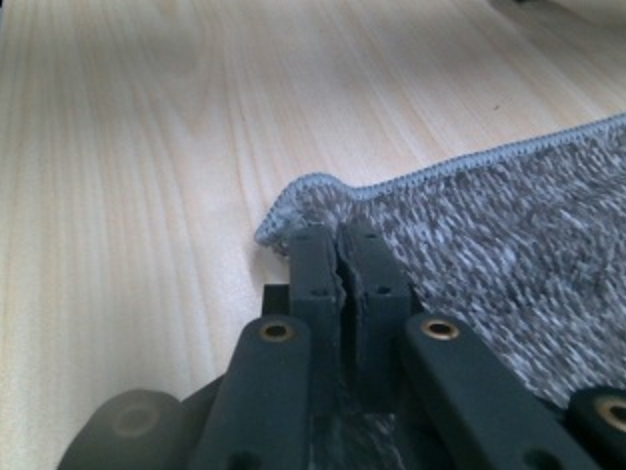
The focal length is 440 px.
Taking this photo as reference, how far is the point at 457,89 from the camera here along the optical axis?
16.3cm

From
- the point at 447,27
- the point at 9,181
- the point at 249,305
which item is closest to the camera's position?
the point at 249,305

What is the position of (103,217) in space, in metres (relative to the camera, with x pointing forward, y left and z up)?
(0.130, 0.064, 0.005)

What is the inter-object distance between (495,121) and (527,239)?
6.2 cm

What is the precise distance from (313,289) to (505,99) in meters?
0.122

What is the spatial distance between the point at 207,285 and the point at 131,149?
60 mm

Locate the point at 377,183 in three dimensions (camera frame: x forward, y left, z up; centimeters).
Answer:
(12.3, -1.8, 1.5)

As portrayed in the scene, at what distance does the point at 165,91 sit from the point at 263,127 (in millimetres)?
43

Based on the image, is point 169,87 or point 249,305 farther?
point 169,87

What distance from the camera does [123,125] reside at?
151 mm

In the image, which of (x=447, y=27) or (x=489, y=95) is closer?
(x=489, y=95)

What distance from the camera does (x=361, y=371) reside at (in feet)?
0.267

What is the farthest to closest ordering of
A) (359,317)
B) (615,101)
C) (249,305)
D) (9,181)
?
1. (615,101)
2. (9,181)
3. (249,305)
4. (359,317)

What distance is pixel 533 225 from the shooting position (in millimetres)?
115

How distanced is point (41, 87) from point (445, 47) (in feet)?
0.523

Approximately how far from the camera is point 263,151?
14.5cm

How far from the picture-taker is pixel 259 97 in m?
0.160

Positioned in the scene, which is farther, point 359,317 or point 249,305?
point 249,305

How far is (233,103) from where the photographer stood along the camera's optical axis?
0.518 feet

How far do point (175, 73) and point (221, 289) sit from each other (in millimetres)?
97

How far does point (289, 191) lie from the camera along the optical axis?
115mm

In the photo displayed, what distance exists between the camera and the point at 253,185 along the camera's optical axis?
0.137 metres

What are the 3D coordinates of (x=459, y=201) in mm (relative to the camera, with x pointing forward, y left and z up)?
(116, -38, 9)
